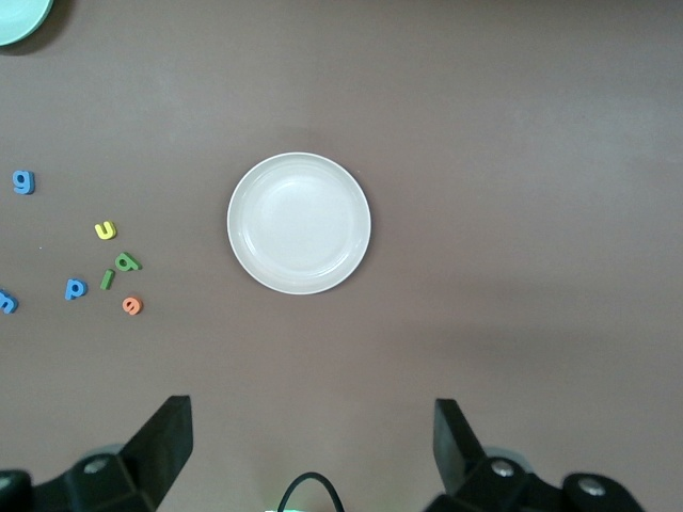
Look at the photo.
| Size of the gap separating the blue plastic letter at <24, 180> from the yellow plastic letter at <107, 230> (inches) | 4 |
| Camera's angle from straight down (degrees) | 11 |
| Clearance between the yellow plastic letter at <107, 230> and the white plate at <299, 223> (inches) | 7 |
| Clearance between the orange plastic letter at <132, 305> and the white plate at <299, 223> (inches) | 7 |
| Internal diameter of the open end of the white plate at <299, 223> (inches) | 7 |
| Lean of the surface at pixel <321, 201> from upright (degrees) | 89 |
